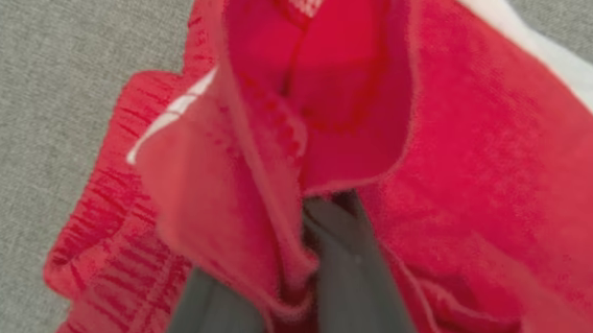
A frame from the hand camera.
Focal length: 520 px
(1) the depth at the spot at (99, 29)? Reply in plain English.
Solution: Close to 16.1 cm.
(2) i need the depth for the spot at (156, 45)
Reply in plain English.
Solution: Maybe 16.2 cm.
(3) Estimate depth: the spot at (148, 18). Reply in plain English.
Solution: The camera is 16.1 cm from the spot at (148, 18).
